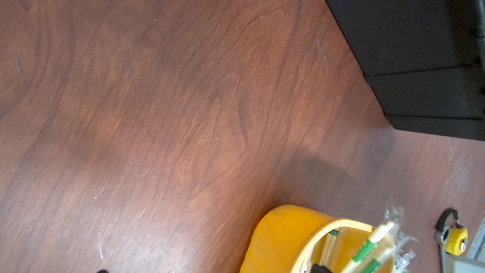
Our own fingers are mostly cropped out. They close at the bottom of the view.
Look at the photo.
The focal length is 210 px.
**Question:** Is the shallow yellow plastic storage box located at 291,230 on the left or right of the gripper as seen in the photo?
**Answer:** right

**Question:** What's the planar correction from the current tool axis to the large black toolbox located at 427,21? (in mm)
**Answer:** 162 to the right, 102 up

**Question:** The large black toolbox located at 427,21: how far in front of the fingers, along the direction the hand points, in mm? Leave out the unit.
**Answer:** 121

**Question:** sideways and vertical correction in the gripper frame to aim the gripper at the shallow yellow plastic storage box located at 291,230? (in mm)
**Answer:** 63 to the right, 42 down

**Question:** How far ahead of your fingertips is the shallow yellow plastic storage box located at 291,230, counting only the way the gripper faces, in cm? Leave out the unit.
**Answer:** 6.3

